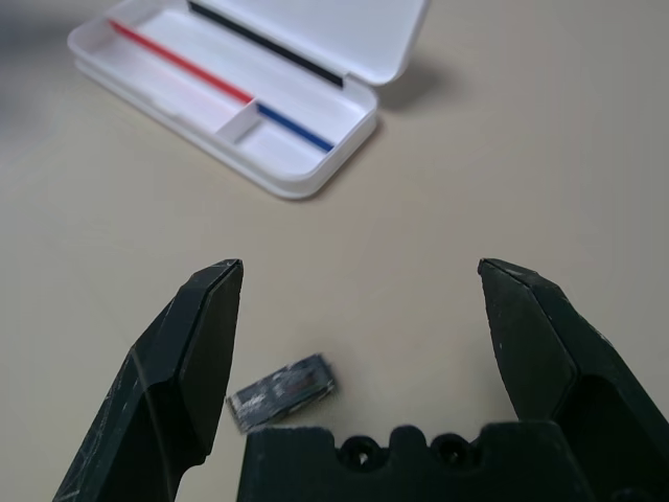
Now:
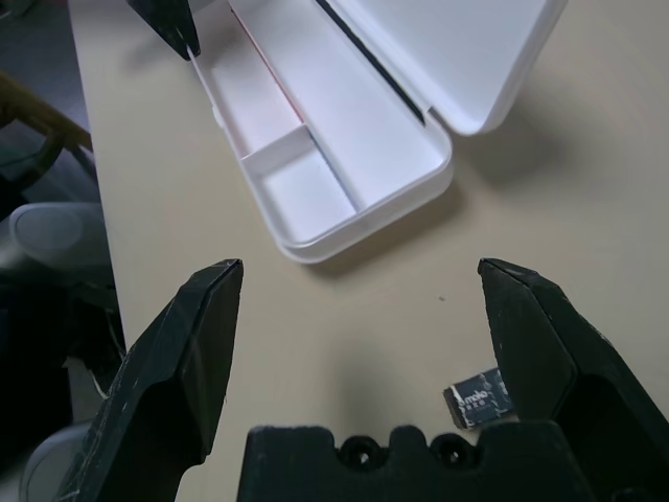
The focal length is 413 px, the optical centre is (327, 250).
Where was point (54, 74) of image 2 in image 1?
out of view
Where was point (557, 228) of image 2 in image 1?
[321, 259]
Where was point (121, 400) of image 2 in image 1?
on the gripper
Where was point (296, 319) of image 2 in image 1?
[74, 356]
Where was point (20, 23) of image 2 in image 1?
out of view
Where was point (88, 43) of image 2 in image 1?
out of view
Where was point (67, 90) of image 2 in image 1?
out of view
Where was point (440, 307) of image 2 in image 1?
hidden
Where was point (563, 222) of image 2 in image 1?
[327, 254]
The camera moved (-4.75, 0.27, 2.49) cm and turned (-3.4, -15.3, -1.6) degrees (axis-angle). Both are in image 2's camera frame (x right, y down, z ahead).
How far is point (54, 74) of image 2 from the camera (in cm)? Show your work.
Same point in image 1: out of view, so can't triangulate
Depth by eye: about 162.4 cm
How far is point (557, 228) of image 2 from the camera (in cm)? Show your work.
Same point in image 1: (321, 259)
Lens distortion: small
Without the rotation = (321, 259) rotated by (3.4, 15.3, 1.6) degrees = (434, 236)
Disparity in x = 434 - 557 = -123 px
Pixels from centre = 434 - 327 = 107 px
Depth = (focal length * move right - pixels from centre * move ahead) / disparity = (413 * (-4.75) - 107 * 2.49) / (-123) = (-1961.75 - 266.43) / (-123) = -2228.18 / (-123) = 18.1 cm
